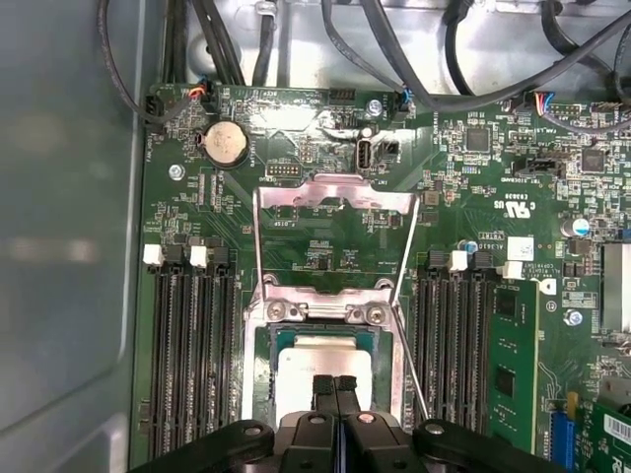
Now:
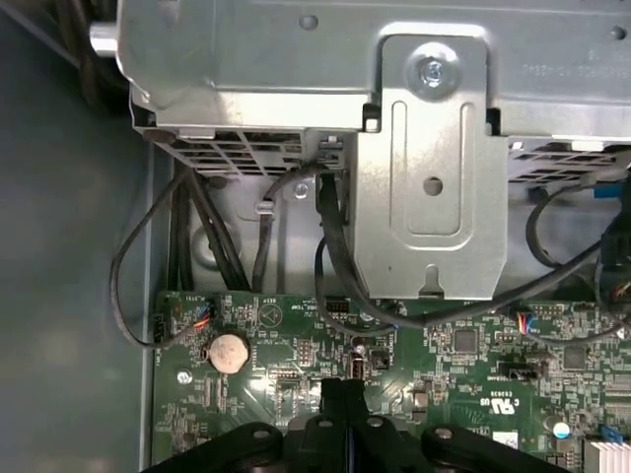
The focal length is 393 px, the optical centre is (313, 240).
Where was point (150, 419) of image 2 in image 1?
[138, 218]
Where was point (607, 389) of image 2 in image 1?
[628, 194]
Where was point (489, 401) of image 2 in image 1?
[503, 204]
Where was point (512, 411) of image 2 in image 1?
[527, 215]
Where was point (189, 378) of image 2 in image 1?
[182, 174]
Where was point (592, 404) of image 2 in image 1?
[611, 209]
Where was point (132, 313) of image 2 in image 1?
[122, 79]
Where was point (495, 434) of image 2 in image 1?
[510, 239]
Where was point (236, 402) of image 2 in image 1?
[232, 200]
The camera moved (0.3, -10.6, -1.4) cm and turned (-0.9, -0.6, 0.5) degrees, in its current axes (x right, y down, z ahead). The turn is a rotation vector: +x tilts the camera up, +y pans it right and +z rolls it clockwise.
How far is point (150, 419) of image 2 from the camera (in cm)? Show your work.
Same point in image 1: (138, 218)
Lens distortion: small
Corrected for the turn = (138, 218) rotated by (0.9, 0.6, -0.5) degrees = (143, 213)
Parallax in y = 213 − 419 = -206 px
Pixels from centre = 213 − 240 = -27 px
Depth = (focal length × move down − pixels from centre × move ahead) ÷ parallax = (393 × (-10.6) − (-27) × (-1.4)) ÷ (-206) = (-4165.8 − 37.8) ÷ (-206) = -4203.6 ÷ (-206) = 20.4 cm
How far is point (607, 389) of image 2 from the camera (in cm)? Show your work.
Same point in image 1: (628, 194)
Lens distortion: small
Corrected for the turn = (628, 194) rotated by (0.9, 0.6, -0.5) degrees = (635, 185)
Parallax in y = 185 − 389 = -204 px
Pixels from centre = 185 − 240 = -55 px
Depth = (focal length × move down − pixels from centre × move ahead) ÷ parallax = (393 × (-10.6) − (-55) × (-1.4)) ÷ (-204) = (-4165.8 − 77) ÷ (-204) = -4242.8 ÷ (-204) = 20.8 cm
